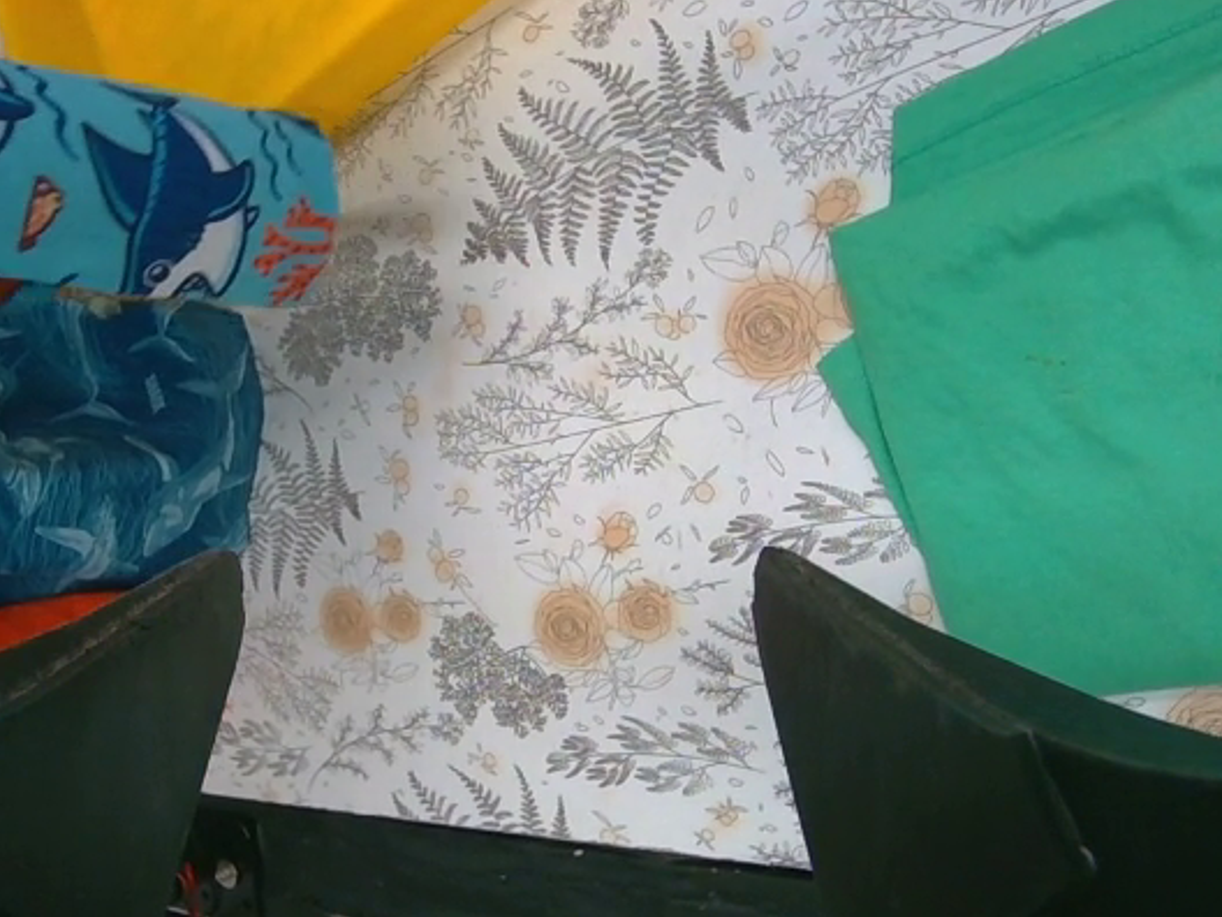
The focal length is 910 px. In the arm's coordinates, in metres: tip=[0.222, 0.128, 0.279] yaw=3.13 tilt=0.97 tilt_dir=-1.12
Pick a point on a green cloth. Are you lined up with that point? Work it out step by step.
Green cloth: pixel (1038, 380)
Spot straight below the gripper: (857, 477)
Gap right in the image ≈ 0.066 m
Gap up in the image ≈ 0.039 m
Image right, in the arm's axes = (cos(yaw), sin(yaw)) = (cos(3.13), sin(3.13)) = (-1.000, 0.012)
Image up, in the arm's axes = (-sin(yaw), cos(yaw)) = (-0.012, -1.000)
Move = gap right × image right + gap up × image up = 0.066 × (-1.000, 0.012) + 0.039 × (-0.012, -1.000) = (-0.066, -0.038) m
New position = tip + move = (0.222, 0.128) + (-0.066, -0.038) = (0.156, 0.090) m
Length of the move = √((-0.066)² + (-0.038)²) = 0.076 m
Lined up (within 0.02 m)? 0.076 ≥ 0.02, so no
